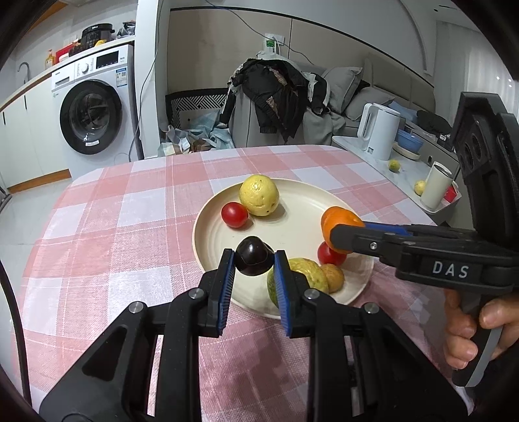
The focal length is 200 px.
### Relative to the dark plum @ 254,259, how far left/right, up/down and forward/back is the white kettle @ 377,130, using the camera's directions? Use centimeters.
right: 50.6 cm, up: 33.0 cm and forward: 55.6 cm

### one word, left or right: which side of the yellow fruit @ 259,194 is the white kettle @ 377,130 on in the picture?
right

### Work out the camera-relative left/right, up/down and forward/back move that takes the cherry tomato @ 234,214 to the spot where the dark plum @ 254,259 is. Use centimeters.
right: 2.2 cm, down: 1.9 cm and back: 11.3 cm

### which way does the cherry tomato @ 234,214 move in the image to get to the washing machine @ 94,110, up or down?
up

